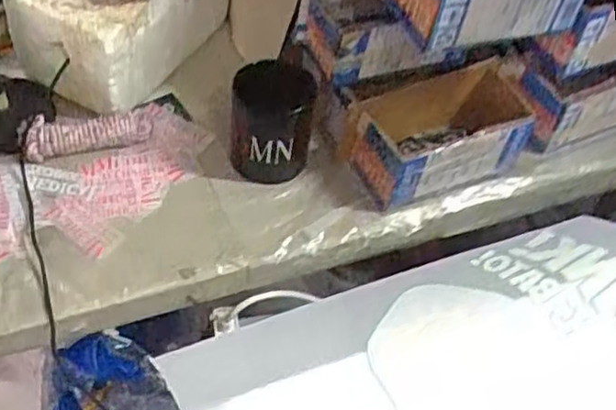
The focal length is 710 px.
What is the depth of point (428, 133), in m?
0.667
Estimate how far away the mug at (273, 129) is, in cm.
71.3
